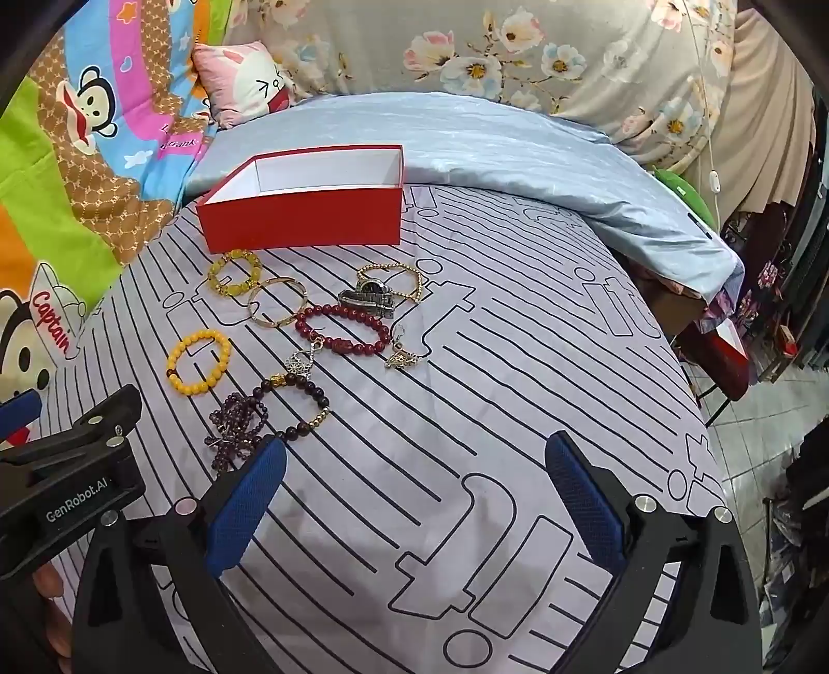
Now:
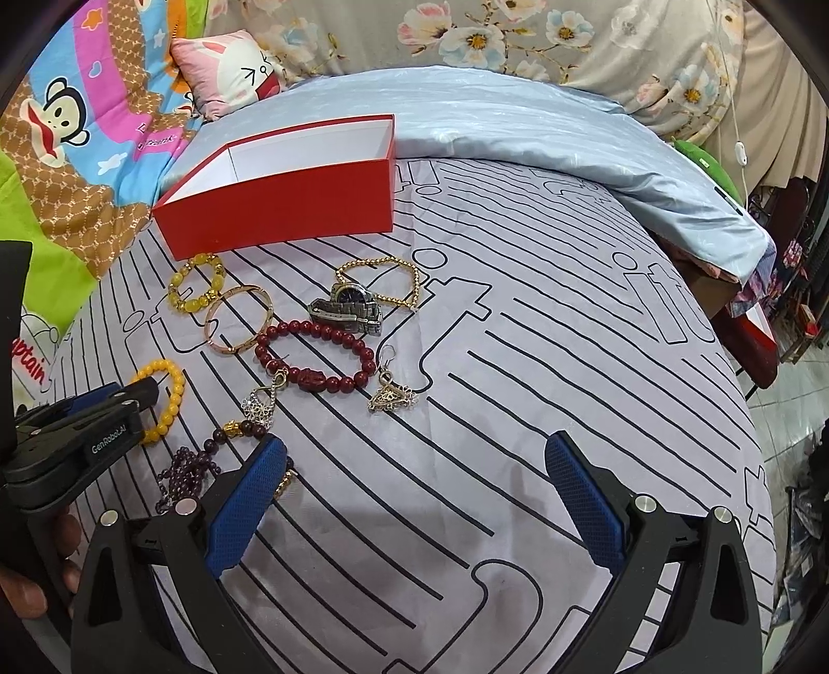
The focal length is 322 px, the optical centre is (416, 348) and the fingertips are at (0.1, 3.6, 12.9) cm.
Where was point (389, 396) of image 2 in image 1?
[400, 359]
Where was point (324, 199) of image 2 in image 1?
[347, 215]
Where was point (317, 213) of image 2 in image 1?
[338, 226]
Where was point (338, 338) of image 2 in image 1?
[362, 318]
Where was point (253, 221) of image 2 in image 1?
[286, 227]
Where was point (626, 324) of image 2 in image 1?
[580, 321]
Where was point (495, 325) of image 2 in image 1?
[477, 316]
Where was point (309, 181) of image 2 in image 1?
[331, 200]
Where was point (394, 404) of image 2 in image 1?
[404, 364]
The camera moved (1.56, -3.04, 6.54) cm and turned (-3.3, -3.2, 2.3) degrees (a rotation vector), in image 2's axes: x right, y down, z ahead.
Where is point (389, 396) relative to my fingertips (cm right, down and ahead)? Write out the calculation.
Match in image 1: (400, 359)
Lens distortion: small
With the camera's turn undone = (400, 359) rotated by (3.3, 3.2, -2.3) degrees = (418, 341)
Disparity in y = 341 - 396 = -55 px
Pixels from centre = 341 - 348 = -7 px
Depth = (focal length · move down - pixels from centre · move ahead) / disparity = (322 · (-3.04) - (-7) · 6.54) / (-55) = (-978.88 - (-45.78)) / (-55) = -933.1 / (-55) = 17.0 cm
Right of the camera = (x - centre x) · depth / focal length = (389 - 416) · 17.0 / 322 = -1.4 cm
Down from the camera = (y - centre y) · depth / focal length = (396 - 348) · 17.0 / 322 = 2.5 cm
Offset = (right, down, depth) - fingertips = (-1.4, 2.5, 17.0) - (0.1, 3.6, 12.9) = (-1.5, -1.1, 4.1) cm
Is that point where the fingertips would close? no
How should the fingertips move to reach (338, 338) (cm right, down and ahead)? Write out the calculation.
Match in image 1: (362, 318)
Lens distortion: small
With the camera's turn undone = (362, 318) rotated by (3.3, 3.2, -2.3) degrees = (379, 301)
Disparity in x = 379 - 338 = 41 px
Pixels from centre = 379 - 416 = -37 px
Depth = (focal length · move right - pixels from centre · move ahead) / disparity = (322 · 1.56 - (-37) · 6.54) / 41 = (502.32 - (-241.98)) / 41 = 744.3 / 41 = 18.2 cm
Right of the camera = (x - centre x) · depth / focal length = (338 - 416) · 18.2 / 322 = -4.4 cm
Down from the camera = (y - centre y) · depth / focal length = (338 - 348) · 18.2 / 322 = -0.6 cm
Offset = (right, down, depth) - fingertips = (-4.4, -0.6, 18.2) - (0.1, 3.6, 12.9) = (-4.5, -4.2, 5.3) cm
Is that point where the fingertips would close? no
